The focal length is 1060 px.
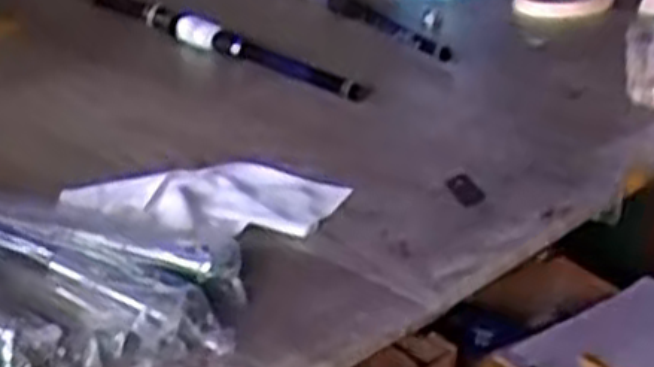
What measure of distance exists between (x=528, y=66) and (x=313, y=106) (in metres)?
0.182

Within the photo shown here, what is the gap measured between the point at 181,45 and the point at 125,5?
10.8cm

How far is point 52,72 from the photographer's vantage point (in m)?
0.913

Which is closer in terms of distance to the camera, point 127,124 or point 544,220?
point 544,220

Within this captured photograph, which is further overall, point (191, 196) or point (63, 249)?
point (191, 196)

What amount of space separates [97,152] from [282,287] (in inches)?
10.36

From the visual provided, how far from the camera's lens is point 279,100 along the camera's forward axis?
0.822m

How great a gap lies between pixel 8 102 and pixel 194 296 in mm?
428

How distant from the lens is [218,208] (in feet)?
2.172

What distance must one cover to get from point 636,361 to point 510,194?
0.794 meters

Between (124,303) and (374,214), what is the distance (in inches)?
6.92

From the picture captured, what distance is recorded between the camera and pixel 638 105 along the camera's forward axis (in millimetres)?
776

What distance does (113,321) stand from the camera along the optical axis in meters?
0.520

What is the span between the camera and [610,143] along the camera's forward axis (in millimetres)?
712

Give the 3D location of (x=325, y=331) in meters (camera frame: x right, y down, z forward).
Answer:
(-0.001, 0.076, 0.545)

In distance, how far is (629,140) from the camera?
0.717 meters

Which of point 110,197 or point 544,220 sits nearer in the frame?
point 544,220

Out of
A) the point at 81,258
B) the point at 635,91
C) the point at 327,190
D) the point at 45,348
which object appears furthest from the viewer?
the point at 635,91

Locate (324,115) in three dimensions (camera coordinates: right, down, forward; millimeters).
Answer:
(-2, -51, 789)

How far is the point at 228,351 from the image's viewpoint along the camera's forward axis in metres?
0.528

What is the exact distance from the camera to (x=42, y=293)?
55.7 cm

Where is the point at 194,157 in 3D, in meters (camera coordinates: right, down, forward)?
(-0.095, -0.019, 0.758)

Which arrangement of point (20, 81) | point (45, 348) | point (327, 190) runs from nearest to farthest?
point (45, 348) → point (327, 190) → point (20, 81)
